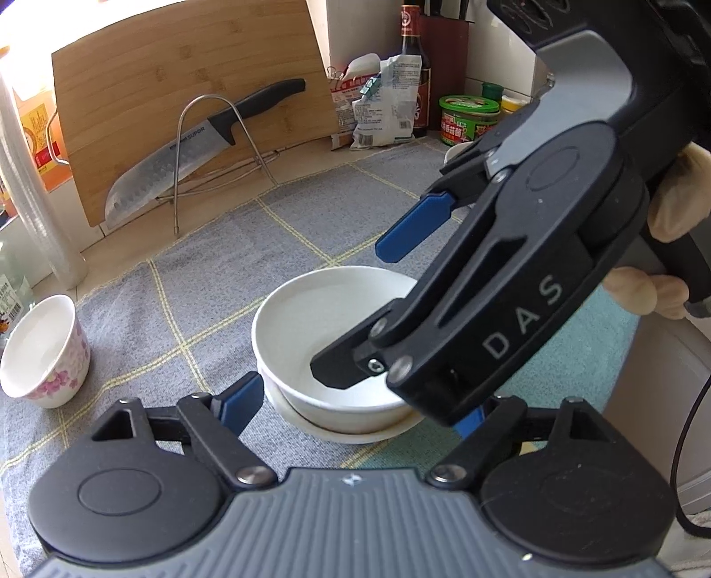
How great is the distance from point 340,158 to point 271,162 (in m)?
0.11

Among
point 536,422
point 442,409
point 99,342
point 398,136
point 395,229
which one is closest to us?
point 442,409

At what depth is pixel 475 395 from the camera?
2.51 inches

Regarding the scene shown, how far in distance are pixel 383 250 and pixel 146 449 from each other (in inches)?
6.37

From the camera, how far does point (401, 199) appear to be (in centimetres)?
38.5

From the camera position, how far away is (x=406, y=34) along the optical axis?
1.338 feet

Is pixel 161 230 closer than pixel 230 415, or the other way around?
pixel 230 415

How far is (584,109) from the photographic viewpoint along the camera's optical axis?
67 mm

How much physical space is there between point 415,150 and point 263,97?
255 millimetres

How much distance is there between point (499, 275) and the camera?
0.06 m

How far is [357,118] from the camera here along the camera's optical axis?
1.511 feet

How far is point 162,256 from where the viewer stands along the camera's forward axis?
327 mm

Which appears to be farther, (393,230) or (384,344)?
(393,230)

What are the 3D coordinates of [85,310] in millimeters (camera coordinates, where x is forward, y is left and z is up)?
(280, 295, -12)

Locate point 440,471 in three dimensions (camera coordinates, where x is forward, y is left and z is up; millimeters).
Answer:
(61, -18, -36)

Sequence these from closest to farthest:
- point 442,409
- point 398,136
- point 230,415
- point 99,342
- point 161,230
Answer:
point 442,409 → point 230,415 → point 99,342 → point 161,230 → point 398,136

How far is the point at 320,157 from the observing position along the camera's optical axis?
48.3cm

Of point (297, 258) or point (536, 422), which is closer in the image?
point (536, 422)

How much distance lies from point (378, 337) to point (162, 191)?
0.37 metres

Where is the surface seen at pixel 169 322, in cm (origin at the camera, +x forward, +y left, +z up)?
(27.0, 16.7, -2.1)

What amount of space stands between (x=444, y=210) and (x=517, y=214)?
0.11 metres

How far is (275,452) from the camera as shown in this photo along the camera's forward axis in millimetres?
194

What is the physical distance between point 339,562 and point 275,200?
40.5cm
